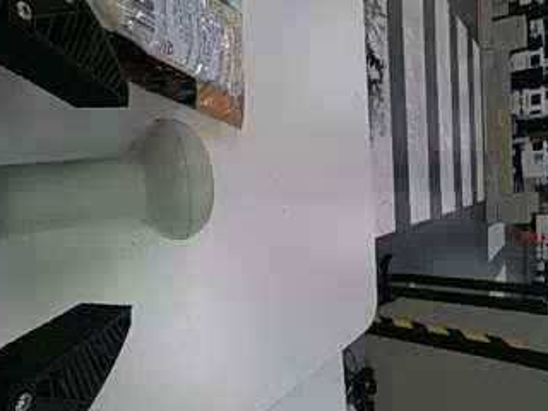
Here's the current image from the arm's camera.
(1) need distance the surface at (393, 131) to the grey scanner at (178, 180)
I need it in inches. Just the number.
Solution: 105.9
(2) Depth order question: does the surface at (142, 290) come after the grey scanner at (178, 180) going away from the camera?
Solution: yep
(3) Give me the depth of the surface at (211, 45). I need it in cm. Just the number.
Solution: 23.9
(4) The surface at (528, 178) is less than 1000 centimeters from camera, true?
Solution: yep
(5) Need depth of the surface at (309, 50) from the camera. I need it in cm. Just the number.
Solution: 40.9
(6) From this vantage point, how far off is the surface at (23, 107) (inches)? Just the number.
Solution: 7.4
